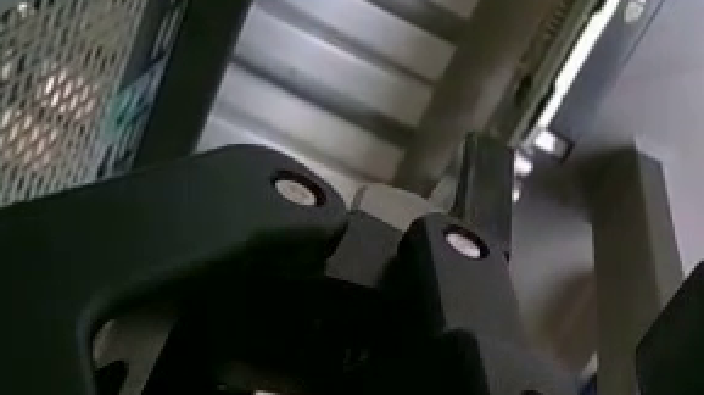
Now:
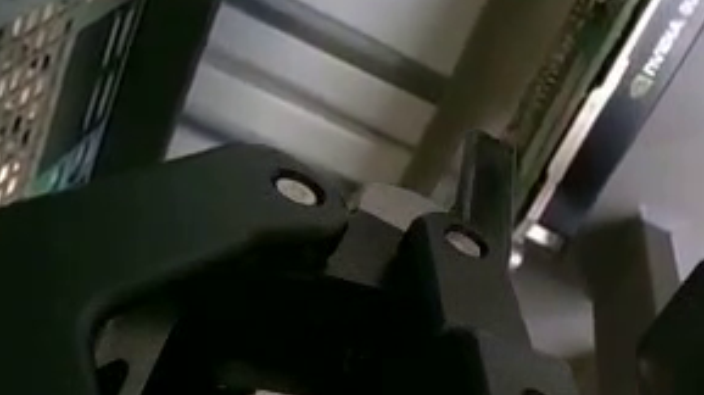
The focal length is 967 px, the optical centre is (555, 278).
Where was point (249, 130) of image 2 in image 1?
[291, 67]
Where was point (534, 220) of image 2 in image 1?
[543, 127]
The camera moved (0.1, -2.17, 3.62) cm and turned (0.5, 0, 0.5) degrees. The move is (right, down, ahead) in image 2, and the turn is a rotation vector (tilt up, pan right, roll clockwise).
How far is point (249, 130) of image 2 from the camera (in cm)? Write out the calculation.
Match in image 1: (291, 67)
Lens distortion: small
Corrected for the turn = (291, 67) rotated by (-0.5, 0, -0.5) degrees = (290, 78)
Shift in y = 78 - 130 = -52 px
Pixels from centre = 78 - 278 = -200 px
Depth = (focal length * move down - pixels from centre * move ahead) / shift = (967 * (-2.17) - (-200) * 3.62) / (-52) = (-2098.39 - (-724)) / (-52) = -1374.39 / (-52) = 26.4 cm
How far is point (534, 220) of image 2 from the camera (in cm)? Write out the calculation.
Match in image 1: (543, 127)
Lens distortion: small
Corrected for the turn = (543, 127) rotated by (-0.5, 0, -0.5) degrees = (542, 136)
Shift in y = 136 - 220 = -84 px
Pixels from centre = 136 - 278 = -142 px
Depth = (focal length * move down - pixels from centre * move ahead) / shift = (967 * (-2.17) - (-142) * 3.62) / (-84) = (-2098.39 - (-514.04)) / (-84) = -1584.35 / (-84) = 18.9 cm
